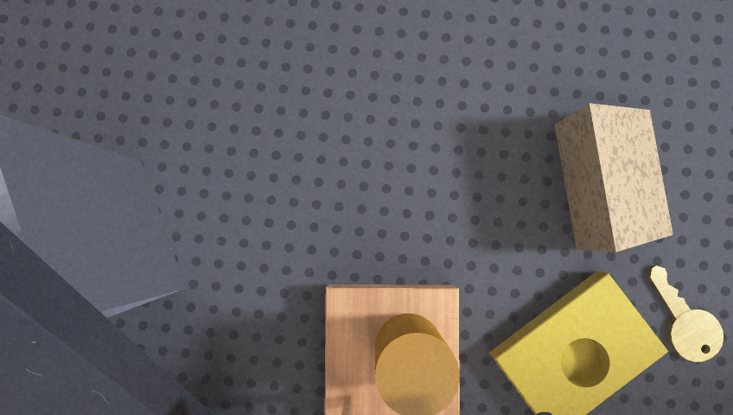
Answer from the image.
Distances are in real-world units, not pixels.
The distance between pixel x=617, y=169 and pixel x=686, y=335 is 85 mm.
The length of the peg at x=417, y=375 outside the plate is 45 mm.
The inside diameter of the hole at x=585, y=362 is 21 mm.
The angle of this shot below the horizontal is 87°.
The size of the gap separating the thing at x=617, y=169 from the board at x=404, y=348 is 58 mm.
